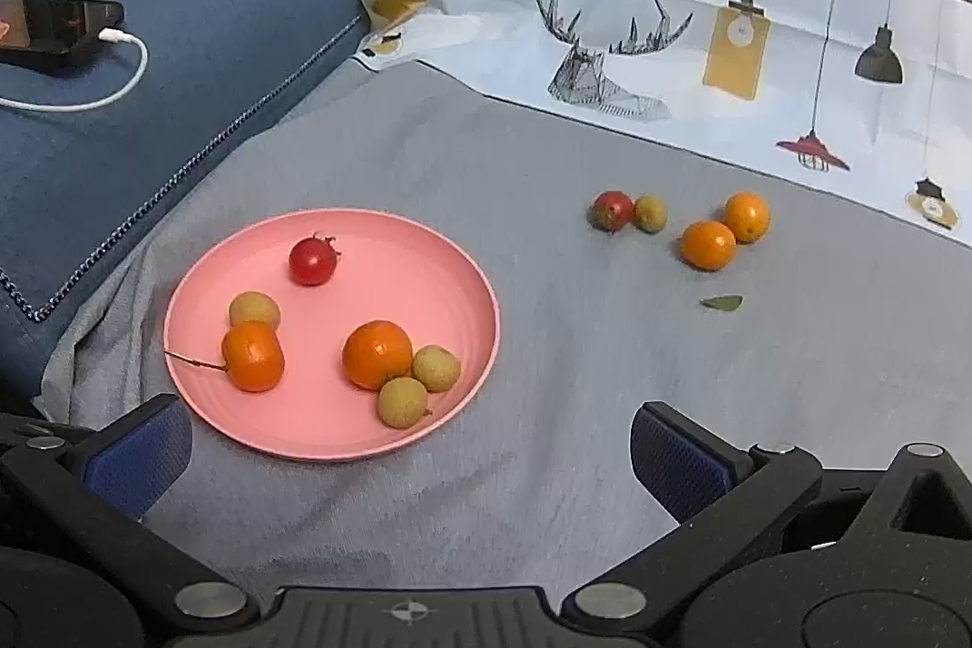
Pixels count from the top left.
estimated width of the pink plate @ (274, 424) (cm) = 19.8
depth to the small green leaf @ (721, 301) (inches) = 17.4
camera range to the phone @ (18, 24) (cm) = 38.9
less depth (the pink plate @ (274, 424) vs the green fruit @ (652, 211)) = pink plate
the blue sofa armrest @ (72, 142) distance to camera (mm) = 375
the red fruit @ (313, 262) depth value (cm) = 43.4
